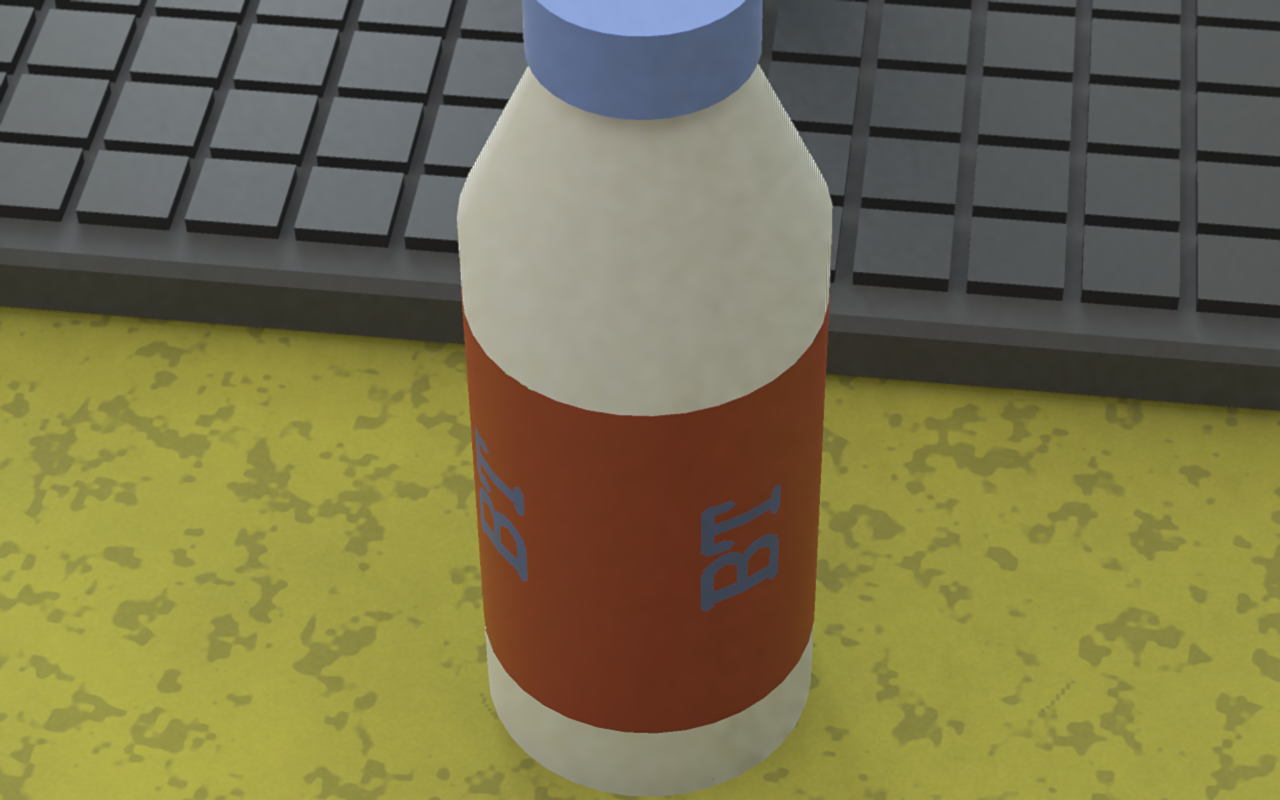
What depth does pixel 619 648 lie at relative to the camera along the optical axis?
0.432m

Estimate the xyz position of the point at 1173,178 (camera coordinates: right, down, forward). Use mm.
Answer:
(92, -38, 528)

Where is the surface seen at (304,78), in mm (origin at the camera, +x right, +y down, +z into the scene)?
(-60, -58, 549)

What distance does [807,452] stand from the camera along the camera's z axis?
0.423 m

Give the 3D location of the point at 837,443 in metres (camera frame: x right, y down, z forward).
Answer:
(0.033, 0.007, 0.507)

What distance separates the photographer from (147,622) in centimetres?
48.1

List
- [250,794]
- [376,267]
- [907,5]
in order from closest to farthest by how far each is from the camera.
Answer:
[250,794], [376,267], [907,5]

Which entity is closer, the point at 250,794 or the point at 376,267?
the point at 250,794

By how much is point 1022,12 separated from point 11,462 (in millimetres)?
201

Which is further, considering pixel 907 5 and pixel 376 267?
pixel 907 5

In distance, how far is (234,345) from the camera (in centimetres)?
52.5

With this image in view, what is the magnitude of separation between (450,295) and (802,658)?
0.098 meters

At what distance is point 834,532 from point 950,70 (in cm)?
10.3

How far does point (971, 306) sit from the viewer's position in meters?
0.510

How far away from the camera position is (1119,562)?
1.601 ft

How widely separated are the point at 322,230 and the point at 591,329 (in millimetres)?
140

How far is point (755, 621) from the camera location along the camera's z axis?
17.15 inches

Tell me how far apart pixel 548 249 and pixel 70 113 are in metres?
0.181

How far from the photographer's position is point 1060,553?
0.489 m

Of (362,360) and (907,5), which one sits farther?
(907,5)

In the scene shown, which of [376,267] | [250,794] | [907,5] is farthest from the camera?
[907,5]

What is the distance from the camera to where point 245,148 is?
0.536 m

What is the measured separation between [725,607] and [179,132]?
16.2 cm
